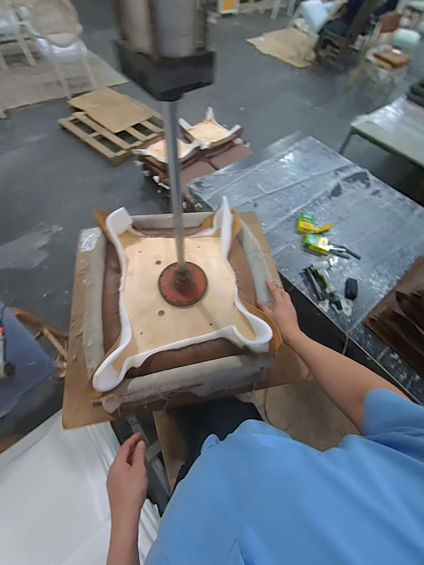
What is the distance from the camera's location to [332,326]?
1064 mm

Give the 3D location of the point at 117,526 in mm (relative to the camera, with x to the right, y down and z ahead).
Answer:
(-157, 405, 384)

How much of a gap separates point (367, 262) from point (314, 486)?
1.256m

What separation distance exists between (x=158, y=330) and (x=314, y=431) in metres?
1.121

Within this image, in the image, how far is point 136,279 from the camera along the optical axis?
0.692 m

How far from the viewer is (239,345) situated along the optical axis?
0.600 m

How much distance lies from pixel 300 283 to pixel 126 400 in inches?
35.08

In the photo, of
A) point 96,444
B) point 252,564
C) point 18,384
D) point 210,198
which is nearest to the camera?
point 252,564

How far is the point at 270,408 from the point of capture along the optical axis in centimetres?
132.4

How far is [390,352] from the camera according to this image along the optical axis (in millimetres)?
976

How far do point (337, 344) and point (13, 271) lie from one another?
241.2 centimetres

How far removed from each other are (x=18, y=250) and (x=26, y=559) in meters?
2.010

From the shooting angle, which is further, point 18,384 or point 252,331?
point 18,384

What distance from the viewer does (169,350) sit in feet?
1.994

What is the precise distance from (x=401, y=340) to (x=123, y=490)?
3.382ft

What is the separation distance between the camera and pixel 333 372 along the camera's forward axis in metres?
0.456

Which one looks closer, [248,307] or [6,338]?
[248,307]

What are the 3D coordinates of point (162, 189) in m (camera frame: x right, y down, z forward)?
(-0.489, -0.919, 2.277)

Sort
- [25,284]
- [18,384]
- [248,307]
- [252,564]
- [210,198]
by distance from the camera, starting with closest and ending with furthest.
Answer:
1. [252,564]
2. [248,307]
3. [18,384]
4. [210,198]
5. [25,284]

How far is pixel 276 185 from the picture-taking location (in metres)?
1.447

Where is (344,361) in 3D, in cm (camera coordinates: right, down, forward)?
(26.6, 16.0, 46.5)

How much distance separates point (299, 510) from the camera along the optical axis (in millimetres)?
198

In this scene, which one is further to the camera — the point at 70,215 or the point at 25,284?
the point at 70,215
